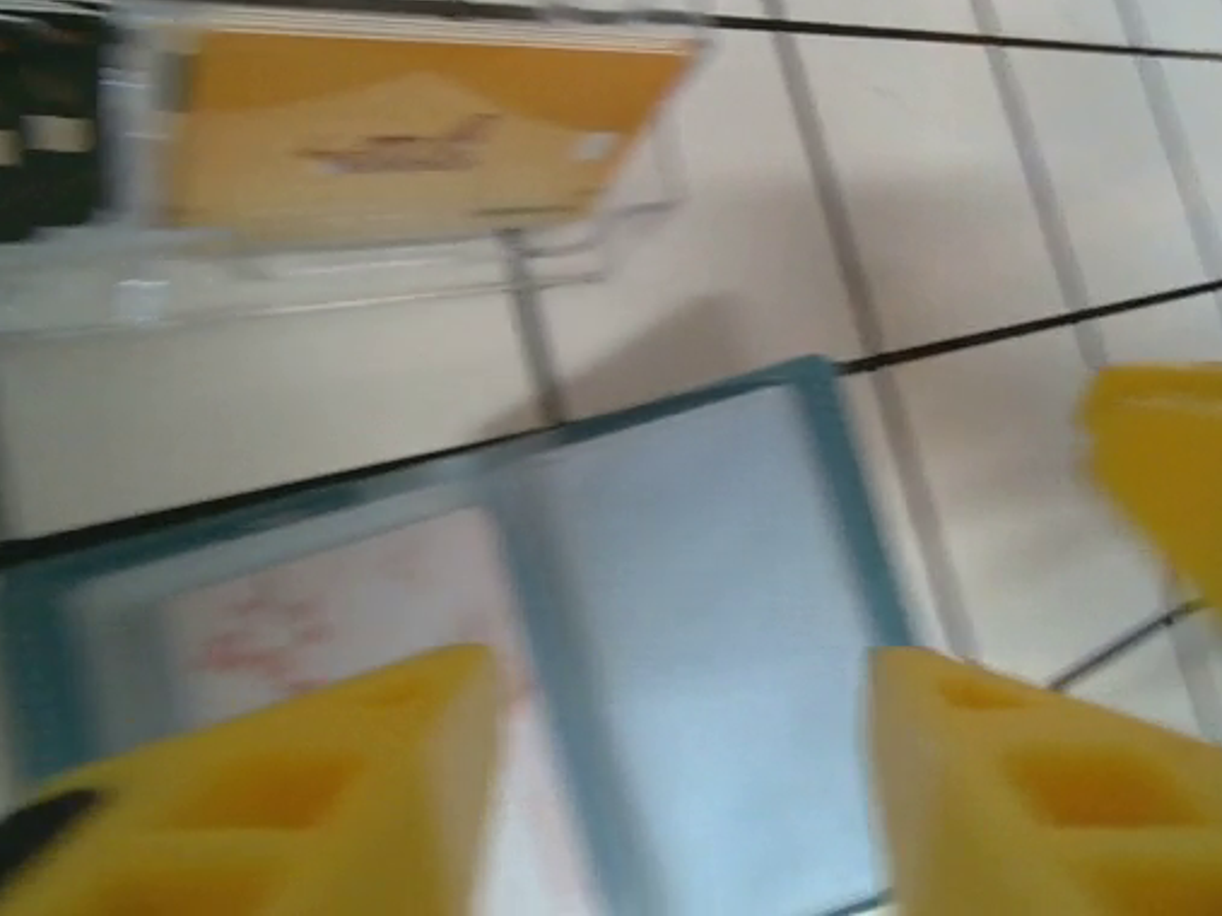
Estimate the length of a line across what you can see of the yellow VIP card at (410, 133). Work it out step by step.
Actual size ≈ 8.4 cm
Edges: (180, 127), (635, 140)
Size in the image = √((635 − 180)² + (140 − 127)²) = 455 px
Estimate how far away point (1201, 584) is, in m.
0.131
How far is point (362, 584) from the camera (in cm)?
16.3
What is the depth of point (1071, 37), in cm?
35.9
